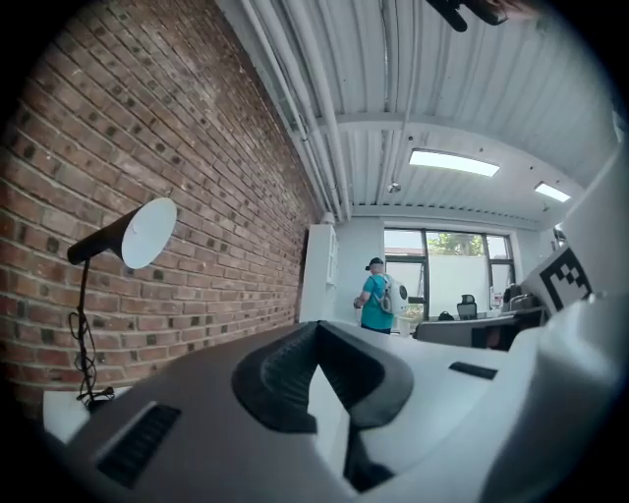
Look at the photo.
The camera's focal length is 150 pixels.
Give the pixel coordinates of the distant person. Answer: 376,300
